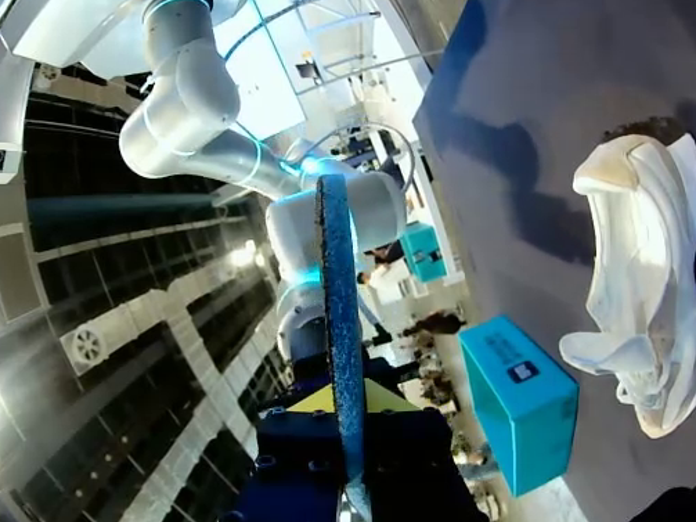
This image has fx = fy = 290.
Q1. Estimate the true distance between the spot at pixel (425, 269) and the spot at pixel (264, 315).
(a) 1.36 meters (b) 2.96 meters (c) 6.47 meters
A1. (c) 6.47 meters

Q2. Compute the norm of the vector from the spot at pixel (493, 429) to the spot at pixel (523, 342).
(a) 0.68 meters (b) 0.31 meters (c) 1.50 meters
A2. (b) 0.31 meters

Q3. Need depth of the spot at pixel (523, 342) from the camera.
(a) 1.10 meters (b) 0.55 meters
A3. (b) 0.55 meters

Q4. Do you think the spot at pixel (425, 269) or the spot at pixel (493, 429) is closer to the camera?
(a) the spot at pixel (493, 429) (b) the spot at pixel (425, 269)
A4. (a) the spot at pixel (493, 429)

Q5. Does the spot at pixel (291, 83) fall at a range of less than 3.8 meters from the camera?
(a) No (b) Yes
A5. (b) Yes

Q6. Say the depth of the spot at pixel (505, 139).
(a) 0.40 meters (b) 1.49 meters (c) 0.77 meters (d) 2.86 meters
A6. (a) 0.40 meters

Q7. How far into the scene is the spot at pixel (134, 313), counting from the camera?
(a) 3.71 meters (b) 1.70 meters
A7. (a) 3.71 meters

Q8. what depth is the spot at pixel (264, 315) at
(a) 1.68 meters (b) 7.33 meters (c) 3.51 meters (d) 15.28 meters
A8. (b) 7.33 meters

